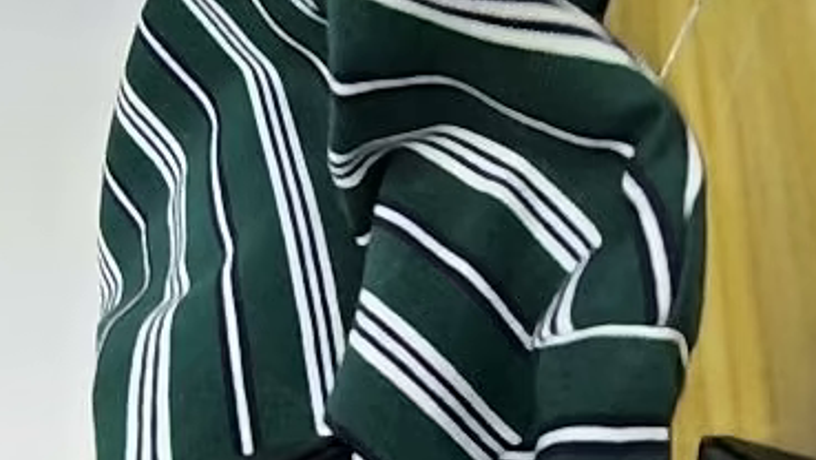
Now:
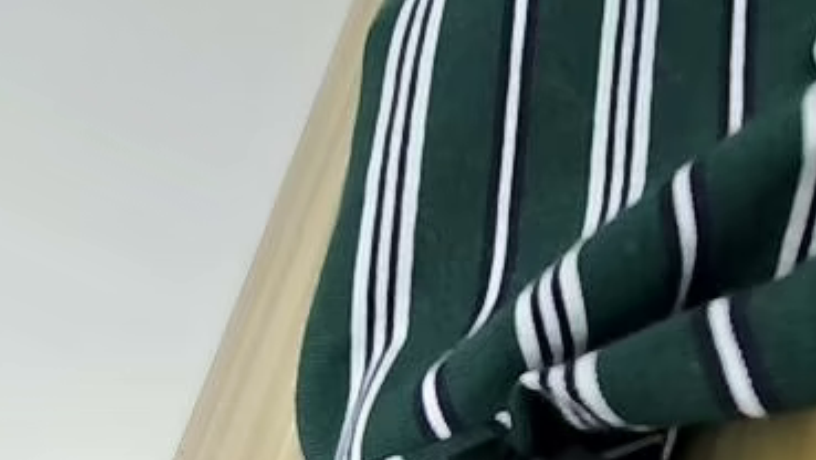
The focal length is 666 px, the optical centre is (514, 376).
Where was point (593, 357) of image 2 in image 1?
moved
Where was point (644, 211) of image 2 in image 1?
moved
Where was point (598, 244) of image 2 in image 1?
moved
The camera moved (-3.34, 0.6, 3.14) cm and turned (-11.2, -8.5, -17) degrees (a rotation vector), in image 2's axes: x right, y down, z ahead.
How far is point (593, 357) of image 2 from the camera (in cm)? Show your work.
In image 1: it moved, so can't triangulate
Depth ≈ 8.3 cm
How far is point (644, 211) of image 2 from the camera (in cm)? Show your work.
In image 1: it moved, so can't triangulate
Depth ≈ 8.7 cm
